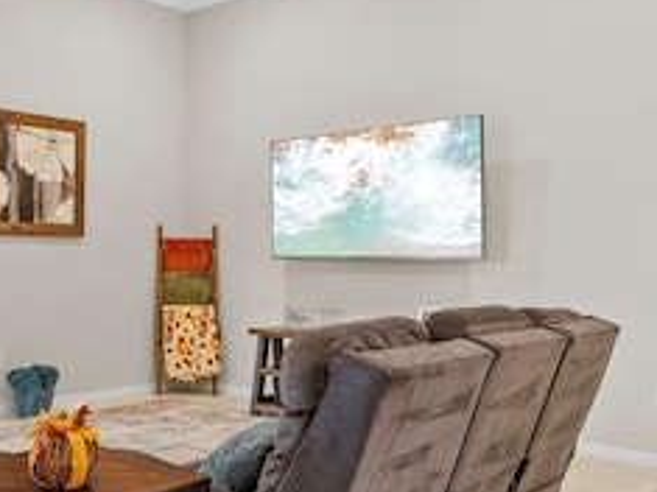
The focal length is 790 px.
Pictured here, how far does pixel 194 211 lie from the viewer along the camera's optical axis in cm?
699

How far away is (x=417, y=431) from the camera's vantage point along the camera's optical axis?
2.09m

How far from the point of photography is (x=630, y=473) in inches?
196

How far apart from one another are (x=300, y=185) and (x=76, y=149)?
1.75m

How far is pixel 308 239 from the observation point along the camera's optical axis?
6182 millimetres

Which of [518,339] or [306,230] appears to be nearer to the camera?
[518,339]

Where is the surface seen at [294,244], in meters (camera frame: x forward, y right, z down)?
(6.25, -0.30, -0.01)

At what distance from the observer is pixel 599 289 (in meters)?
5.29

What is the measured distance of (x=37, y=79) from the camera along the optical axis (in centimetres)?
561

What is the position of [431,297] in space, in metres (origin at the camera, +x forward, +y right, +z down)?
(5.83, 0.64, 0.36)

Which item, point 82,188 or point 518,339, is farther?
point 82,188

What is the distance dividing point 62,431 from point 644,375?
4106 millimetres

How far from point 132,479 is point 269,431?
18.6 inches

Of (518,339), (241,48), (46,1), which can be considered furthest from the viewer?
(241,48)

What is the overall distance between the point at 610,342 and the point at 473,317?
36.3 inches

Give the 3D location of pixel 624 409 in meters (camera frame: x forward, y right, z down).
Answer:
(5.24, 1.64, 0.97)

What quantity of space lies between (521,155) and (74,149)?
123 inches

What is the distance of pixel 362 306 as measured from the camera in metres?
6.12

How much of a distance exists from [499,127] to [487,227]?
66 centimetres

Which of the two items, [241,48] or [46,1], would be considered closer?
[46,1]

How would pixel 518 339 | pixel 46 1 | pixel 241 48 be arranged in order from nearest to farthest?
pixel 518 339
pixel 46 1
pixel 241 48

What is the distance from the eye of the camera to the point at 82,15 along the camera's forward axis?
5.99 m

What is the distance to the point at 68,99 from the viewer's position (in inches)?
230
